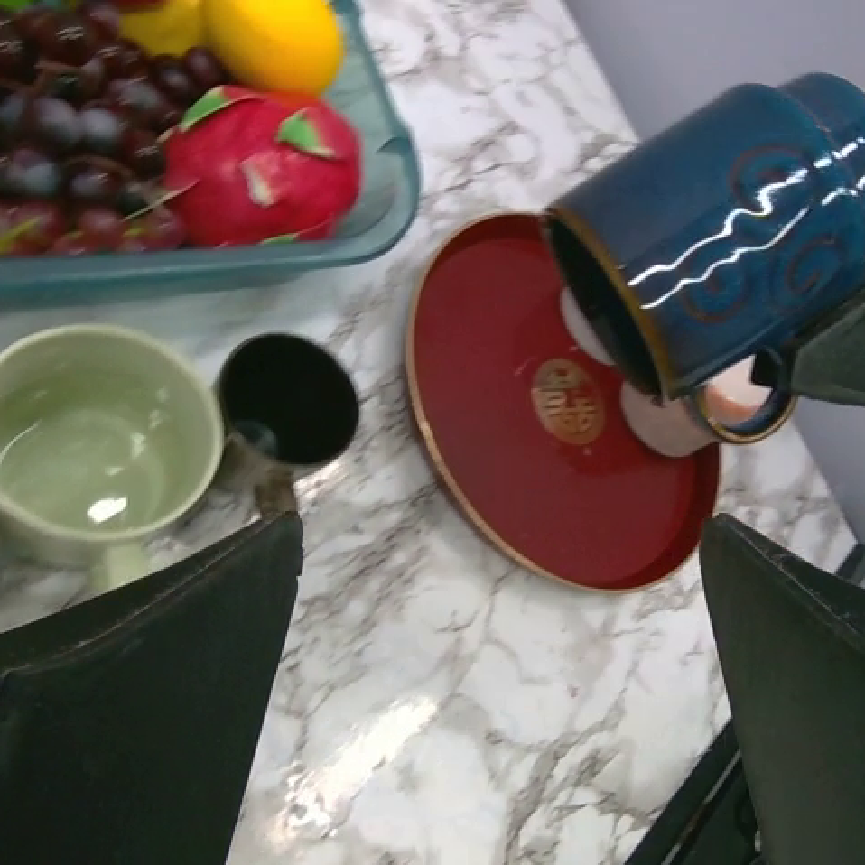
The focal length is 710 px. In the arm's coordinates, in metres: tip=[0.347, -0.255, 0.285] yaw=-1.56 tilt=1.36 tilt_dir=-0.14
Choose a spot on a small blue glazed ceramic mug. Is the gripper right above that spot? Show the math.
Small blue glazed ceramic mug: at (737, 223)
Where the gripper would land: (199, 666)
Gap right in the image ≈ 0.035 m
Gap up in the image ≈ 0.069 m
Image right, in the arm's axes = (cos(yaw), sin(yaw)) = (cos(-1.56), sin(-1.56)) = (0.011, -1.000)
Image up, in the arm's axes = (-sin(yaw), cos(yaw)) = (1.000, 0.011)
Move = gap right × image right + gap up × image up = 0.035 × (0.011, -1.000) + 0.069 × (1.000, 0.011) = (0.069, -0.034) m
Target = tip + move = (0.347, -0.255) + (0.069, -0.034) = (0.416, -0.289) m
Distance to move = √(0.069² + (-0.034)²) = 0.077 m
Lined up (within 0.02 m)? 0.077 ≥ 0.02, so no
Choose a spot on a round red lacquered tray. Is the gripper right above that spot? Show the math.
Round red lacquered tray: at (530, 441)
Where the gripper would land: (199, 666)
Gap right in the image ≈ 0.194 m
Gap up in the image ≈ 0.171 m
Image right, in the arm's axes = (cos(yaw), sin(yaw)) = (cos(-1.56), sin(-1.56)) = (0.011, -1.000)
Image up, in the arm's axes = (-sin(yaw), cos(yaw)) = (1.000, 0.011)
Move = gap right × image right + gap up × image up = 0.194 × (0.011, -1.000) + 0.171 × (1.000, 0.011) = (0.173, -0.192) m
Target = tip + move = (0.347, -0.255) + (0.173, -0.192) = (0.520, -0.447) m
Distance to move = √(0.173² + (-0.192)²) = 0.258 m
Lined up (within 0.02 m)? 0.258 ≥ 0.02, so no
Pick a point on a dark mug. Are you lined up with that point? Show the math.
Dark mug: at (289, 403)
Where the gripper would land: (199, 666)
Gap right in the image ≈ 0.011 m
Gap up in the image ≈ 0.130 m
Image right, in the arm's axes = (cos(yaw), sin(yaw)) = (cos(-1.56), sin(-1.56)) = (0.011, -1.000)
Image up, in the arm's axes = (-sin(yaw), cos(yaw)) = (1.000, 0.011)
Move = gap right × image right + gap up × image up = 0.011 × (0.011, -1.000) + 0.130 × (1.000, 0.011) = (0.130, -0.010) m
Target = tip + move = (0.347, -0.255) + (0.130, -0.010) = (0.477, -0.265) m
Distance to move = √(0.130² + (-0.010)²) = 0.130 m
Lined up (within 0.02 m)? 0.130 ≥ 0.02, so no
